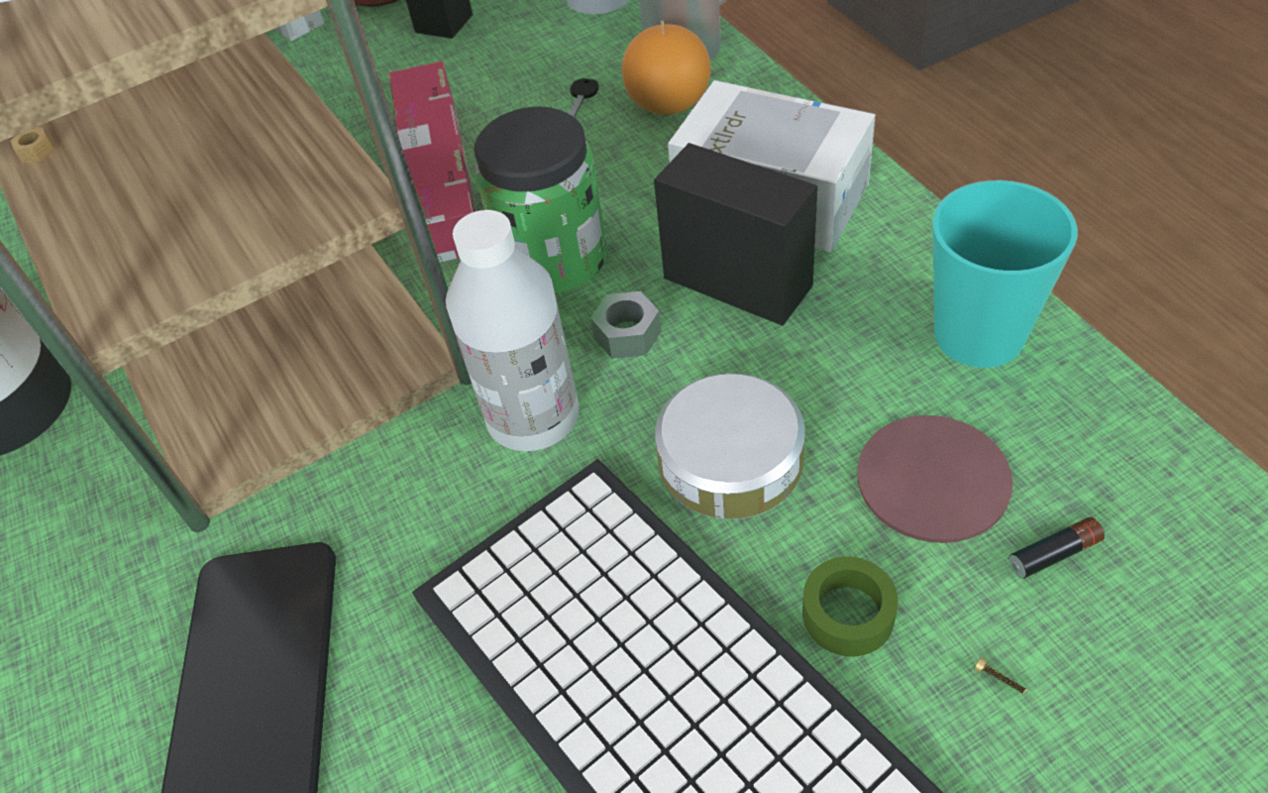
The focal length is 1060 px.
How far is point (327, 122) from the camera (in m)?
0.63
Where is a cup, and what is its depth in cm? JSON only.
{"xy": [1002, 239], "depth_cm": 64.7}
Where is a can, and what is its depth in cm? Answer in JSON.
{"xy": [730, 445], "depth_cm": 59.2}
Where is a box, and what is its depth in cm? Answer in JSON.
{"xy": [737, 231], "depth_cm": 65.1}
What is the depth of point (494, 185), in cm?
66.4
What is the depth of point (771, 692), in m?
0.52
